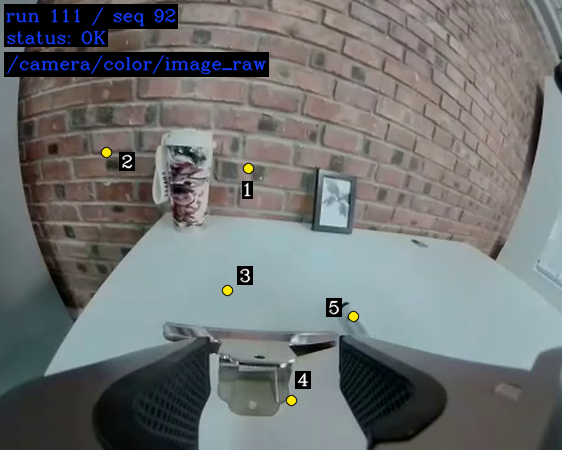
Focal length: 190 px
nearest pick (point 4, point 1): Point 4
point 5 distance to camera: 203 mm
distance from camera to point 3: 228 mm
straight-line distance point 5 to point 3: 156 mm
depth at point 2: 343 mm
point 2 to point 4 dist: 556 mm
